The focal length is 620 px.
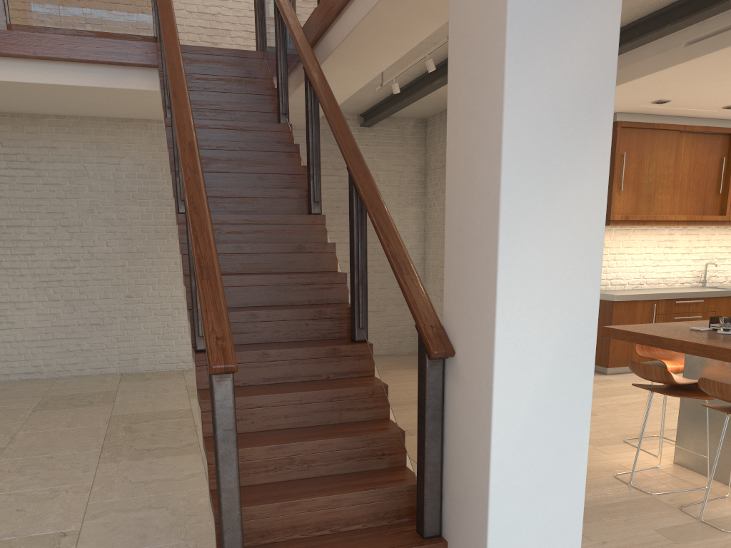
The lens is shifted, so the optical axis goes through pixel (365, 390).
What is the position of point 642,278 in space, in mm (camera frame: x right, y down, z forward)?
(3392, -1365, 7630)

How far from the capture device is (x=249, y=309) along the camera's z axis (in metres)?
3.65

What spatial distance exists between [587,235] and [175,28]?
3.33 metres

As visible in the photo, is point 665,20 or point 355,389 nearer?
point 355,389

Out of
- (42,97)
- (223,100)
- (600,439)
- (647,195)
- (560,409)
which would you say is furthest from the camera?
(647,195)

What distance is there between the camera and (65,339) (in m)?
7.17

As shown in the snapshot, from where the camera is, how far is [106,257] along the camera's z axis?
7121mm

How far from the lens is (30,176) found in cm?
672

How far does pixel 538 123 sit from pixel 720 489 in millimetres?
2739

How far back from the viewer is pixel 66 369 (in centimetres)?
724

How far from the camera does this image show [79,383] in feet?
22.7

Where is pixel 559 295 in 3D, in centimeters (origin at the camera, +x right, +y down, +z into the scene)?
(72, -35, 232)

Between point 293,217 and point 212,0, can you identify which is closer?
point 293,217

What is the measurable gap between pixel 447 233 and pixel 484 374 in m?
0.63

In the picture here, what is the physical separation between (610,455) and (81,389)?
5258mm

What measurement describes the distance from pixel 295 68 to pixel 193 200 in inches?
89.1

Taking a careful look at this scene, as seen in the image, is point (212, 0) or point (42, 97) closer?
point (42, 97)

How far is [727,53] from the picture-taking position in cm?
454

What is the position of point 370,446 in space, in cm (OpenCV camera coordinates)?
(2, 28, 315)

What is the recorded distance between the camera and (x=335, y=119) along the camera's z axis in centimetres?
371

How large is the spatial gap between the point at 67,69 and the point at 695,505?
5.97 meters

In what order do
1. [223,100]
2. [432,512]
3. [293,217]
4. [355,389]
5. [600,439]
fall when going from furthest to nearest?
[223,100] → [600,439] → [293,217] → [355,389] → [432,512]

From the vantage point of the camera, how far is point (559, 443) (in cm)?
246
